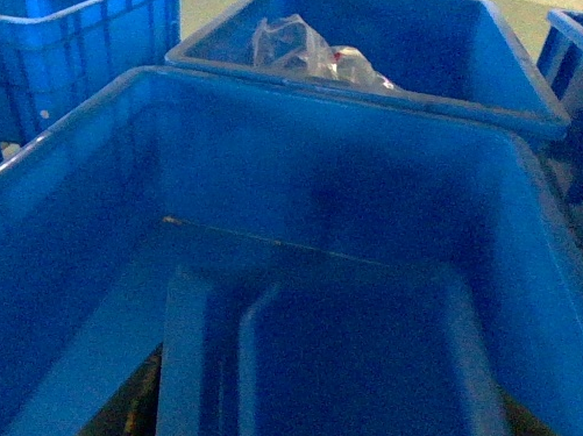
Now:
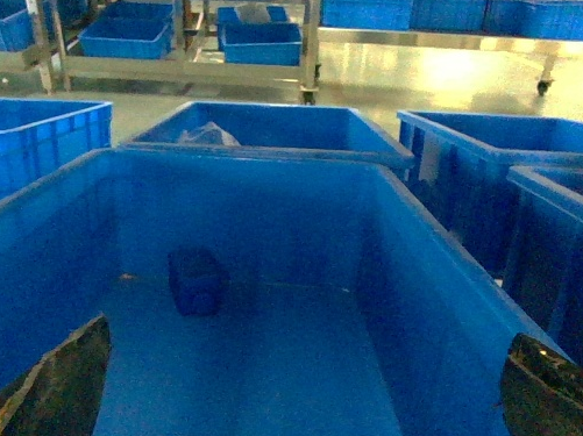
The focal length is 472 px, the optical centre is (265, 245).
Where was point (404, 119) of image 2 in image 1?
[556, 25]
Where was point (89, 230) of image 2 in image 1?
[120, 180]
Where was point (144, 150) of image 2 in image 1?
[196, 74]
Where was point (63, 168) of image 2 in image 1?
[84, 105]
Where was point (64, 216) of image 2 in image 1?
[83, 175]
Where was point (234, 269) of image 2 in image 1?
[296, 232]
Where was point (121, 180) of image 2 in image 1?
[167, 110]
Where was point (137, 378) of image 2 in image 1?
hidden
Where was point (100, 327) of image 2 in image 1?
on the gripper
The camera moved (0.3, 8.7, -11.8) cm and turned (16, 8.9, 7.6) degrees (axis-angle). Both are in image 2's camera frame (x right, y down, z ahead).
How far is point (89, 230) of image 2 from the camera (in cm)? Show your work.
Match in image 1: (120, 180)
Lens distortion: small
Without the rotation = (120, 180) rotated by (-16, -8.9, -7.6) degrees = (35, 339)
Shift in y = 339 - 230 = 109 px
Pixels from centre = 339 - 245 = 94 px
Depth = (focal length * move down - pixels from centre * move ahead) / shift = (472 * 8.7 - 94 * (-11.8)) / 109 = (4106.4 - (-1109.2)) / 109 = 5215.6 / 109 = 47.8 cm
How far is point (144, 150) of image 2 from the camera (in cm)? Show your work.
Match in image 1: (196, 74)
Lens distortion: small
Without the rotation = (196, 74) rotated by (-16, -8.9, -7.6) degrees = (111, 224)
Shift in y = 224 - 150 = 74 px
Pixels from centre = 224 - 245 = -21 px
Depth = (focal length * move down - pixels from centre * move ahead) / shift = (472 * 8.7 - (-21) * (-11.8)) / 74 = (4106.4 - 247.8) / 74 = 3858.6 / 74 = 52.1 cm
